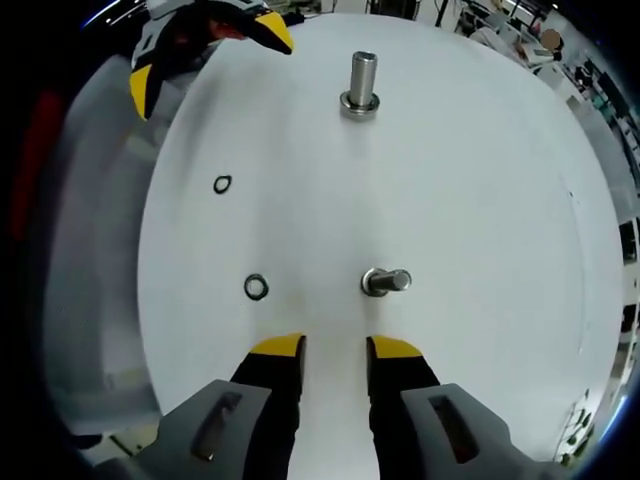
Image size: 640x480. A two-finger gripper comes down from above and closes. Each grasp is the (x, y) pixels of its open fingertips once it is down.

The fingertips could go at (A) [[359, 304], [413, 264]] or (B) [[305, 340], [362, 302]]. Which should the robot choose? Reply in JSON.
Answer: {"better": "A", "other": "misses"}

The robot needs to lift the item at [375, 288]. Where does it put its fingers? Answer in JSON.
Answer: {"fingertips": [[369, 303], [406, 266]]}

